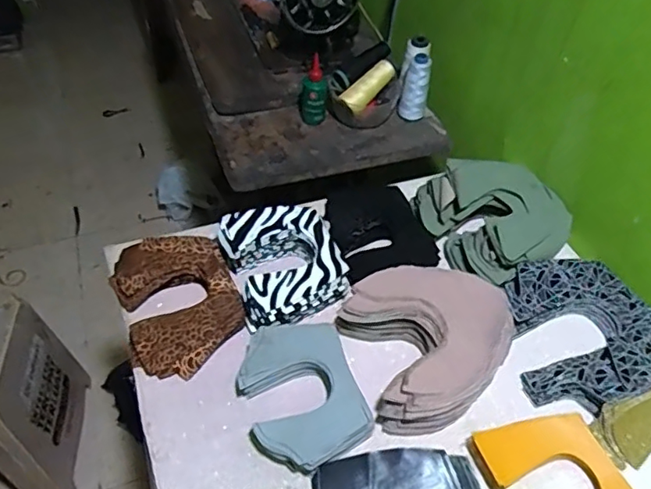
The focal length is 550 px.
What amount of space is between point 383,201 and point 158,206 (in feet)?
3.72

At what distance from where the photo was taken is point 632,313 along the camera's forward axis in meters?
0.67

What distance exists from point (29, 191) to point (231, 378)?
4.852 ft

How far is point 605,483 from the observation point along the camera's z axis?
54.4 cm

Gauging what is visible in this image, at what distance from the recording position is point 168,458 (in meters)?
0.57

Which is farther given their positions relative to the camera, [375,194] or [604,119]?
[375,194]

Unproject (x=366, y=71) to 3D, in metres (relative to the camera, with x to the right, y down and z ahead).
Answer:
(0.069, -0.293, 0.937)

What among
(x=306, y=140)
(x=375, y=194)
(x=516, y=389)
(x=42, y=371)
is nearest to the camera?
(x=516, y=389)

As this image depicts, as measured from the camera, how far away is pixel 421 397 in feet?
1.86

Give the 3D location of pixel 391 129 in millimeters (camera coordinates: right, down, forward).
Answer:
(114, -198, 953)

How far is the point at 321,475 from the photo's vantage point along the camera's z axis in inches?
21.36

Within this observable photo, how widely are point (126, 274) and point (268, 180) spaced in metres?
0.28

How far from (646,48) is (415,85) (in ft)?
1.23

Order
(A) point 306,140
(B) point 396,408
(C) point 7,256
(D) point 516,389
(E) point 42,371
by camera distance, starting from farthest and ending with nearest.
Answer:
1. (C) point 7,256
2. (E) point 42,371
3. (A) point 306,140
4. (D) point 516,389
5. (B) point 396,408

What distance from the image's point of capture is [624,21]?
62.9 cm

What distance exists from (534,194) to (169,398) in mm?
535

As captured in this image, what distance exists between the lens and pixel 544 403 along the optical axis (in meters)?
0.62

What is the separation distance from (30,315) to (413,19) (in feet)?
3.05

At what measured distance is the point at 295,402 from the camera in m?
0.62

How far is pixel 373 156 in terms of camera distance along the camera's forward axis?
0.91 meters

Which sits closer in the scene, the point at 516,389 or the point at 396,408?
the point at 396,408

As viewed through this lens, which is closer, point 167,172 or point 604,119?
point 604,119

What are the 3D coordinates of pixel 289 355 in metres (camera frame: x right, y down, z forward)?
(-0.039, 0.122, 0.605)
